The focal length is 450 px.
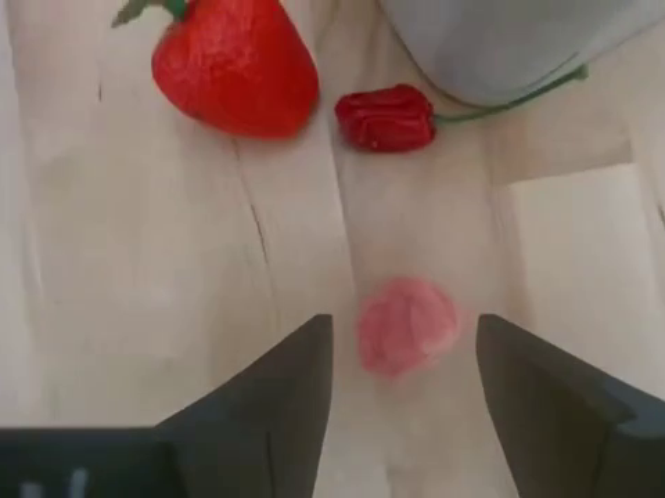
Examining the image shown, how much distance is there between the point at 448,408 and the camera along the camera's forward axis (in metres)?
0.134

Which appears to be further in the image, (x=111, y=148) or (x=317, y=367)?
(x=111, y=148)

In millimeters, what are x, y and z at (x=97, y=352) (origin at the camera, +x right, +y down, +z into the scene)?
(-71, 32, 142)

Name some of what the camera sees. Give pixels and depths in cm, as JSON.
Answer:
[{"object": "dark red pepper", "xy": [384, 118], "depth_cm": 12.6}, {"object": "red strawberry", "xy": [236, 62], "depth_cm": 11.0}]

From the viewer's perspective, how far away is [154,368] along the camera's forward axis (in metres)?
0.141

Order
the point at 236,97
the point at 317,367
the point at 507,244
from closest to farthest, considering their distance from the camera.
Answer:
1. the point at 317,367
2. the point at 236,97
3. the point at 507,244

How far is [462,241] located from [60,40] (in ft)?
0.458

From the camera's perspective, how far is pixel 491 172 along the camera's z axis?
13.6 centimetres

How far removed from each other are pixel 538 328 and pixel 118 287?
129mm

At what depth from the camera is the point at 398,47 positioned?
139 millimetres

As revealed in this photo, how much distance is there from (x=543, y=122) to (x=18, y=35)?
0.166m

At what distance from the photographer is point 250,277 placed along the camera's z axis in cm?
14.0

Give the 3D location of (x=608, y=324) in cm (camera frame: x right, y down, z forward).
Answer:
(8.6, 2.3, 13.1)

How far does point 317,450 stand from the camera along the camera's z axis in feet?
0.287

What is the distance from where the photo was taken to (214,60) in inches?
4.28

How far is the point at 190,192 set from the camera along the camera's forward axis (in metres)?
0.142

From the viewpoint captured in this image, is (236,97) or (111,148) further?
(111,148)

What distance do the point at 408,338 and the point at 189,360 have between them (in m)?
0.067
